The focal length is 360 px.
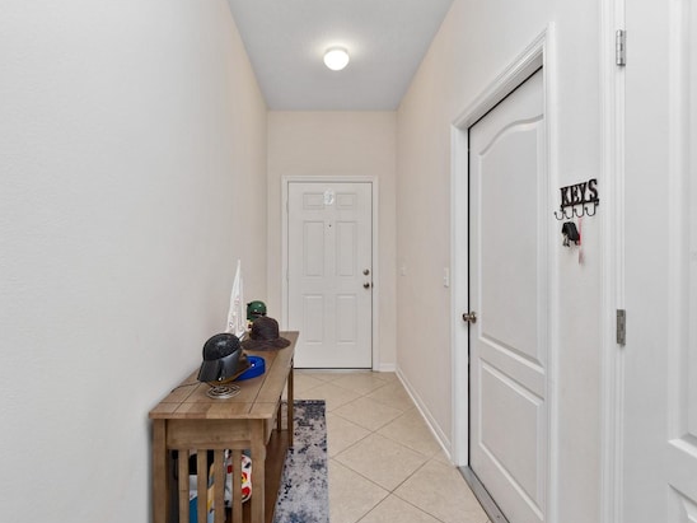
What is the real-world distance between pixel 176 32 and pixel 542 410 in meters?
1.96

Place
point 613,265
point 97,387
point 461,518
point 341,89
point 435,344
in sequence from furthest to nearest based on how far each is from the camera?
point 341,89, point 435,344, point 461,518, point 613,265, point 97,387

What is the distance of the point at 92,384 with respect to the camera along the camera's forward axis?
0.83m

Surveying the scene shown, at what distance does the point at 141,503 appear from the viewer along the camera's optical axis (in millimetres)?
1064

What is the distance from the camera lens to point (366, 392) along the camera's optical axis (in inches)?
124

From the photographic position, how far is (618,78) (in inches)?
38.6

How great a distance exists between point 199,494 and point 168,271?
0.72m

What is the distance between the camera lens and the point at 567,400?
1197mm

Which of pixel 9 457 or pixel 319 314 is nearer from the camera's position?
pixel 9 457

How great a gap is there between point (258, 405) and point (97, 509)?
459 mm

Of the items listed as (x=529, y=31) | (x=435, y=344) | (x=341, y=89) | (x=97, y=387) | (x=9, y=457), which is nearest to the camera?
(x=9, y=457)

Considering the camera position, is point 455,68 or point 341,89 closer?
point 455,68

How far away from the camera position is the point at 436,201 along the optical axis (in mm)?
2386

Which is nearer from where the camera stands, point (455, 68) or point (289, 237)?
point (455, 68)

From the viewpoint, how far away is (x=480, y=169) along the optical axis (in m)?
1.90

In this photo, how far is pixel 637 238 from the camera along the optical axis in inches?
37.4

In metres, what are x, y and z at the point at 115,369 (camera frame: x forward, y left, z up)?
(0.92, 0.61, -0.28)

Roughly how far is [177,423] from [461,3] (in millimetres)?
2377

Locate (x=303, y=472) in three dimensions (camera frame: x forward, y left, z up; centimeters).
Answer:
(195, 25, -113)

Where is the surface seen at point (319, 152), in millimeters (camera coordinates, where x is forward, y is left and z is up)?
(3643, 303, 1118)

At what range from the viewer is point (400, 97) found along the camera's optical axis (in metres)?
3.35

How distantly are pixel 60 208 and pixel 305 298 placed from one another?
301 centimetres

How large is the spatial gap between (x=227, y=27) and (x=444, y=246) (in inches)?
70.9
